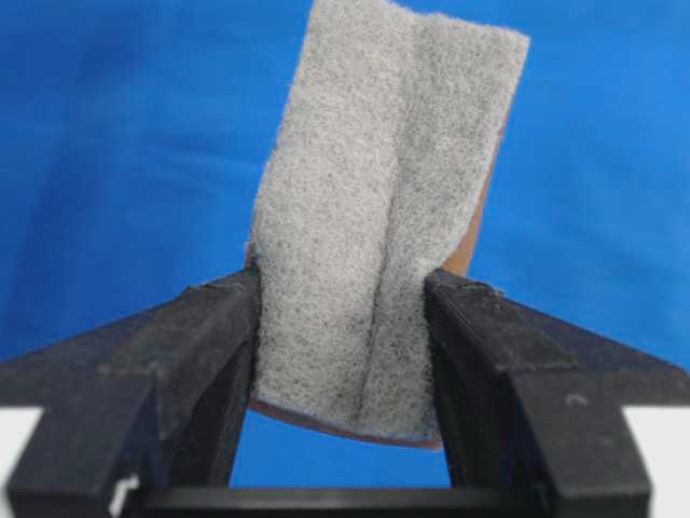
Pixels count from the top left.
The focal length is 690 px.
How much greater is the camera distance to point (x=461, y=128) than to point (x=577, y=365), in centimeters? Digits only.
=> 5.5
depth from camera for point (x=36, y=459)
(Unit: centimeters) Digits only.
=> 7.5
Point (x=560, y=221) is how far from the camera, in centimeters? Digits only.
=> 28.7
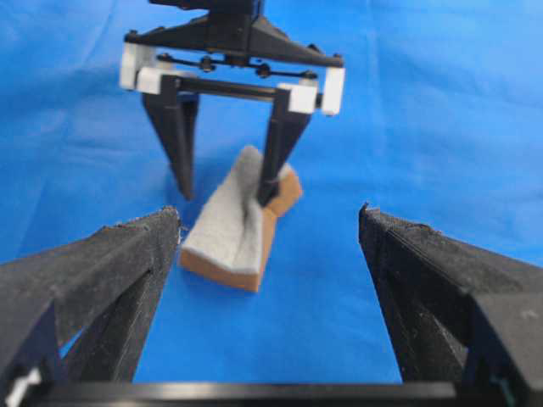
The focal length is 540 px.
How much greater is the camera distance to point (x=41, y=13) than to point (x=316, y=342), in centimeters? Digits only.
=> 19.9
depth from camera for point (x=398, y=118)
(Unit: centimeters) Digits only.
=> 45.2
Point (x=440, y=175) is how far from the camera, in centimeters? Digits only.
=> 41.4
